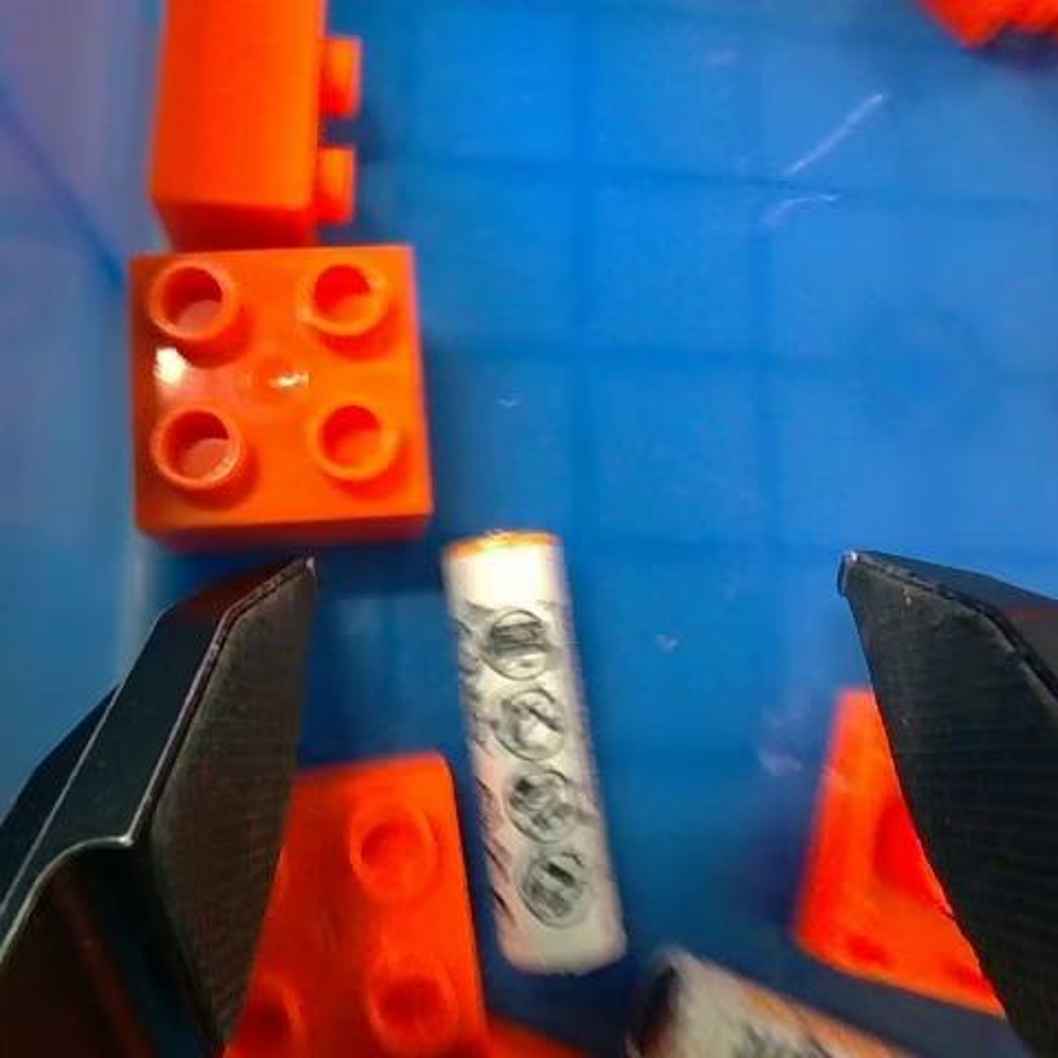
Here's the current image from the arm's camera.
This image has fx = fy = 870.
What is the position of the battery expressed in the camera frame? Axes: x right, y down, z forward. Answer in metres.
=> (0.009, 0.025, 0.099)
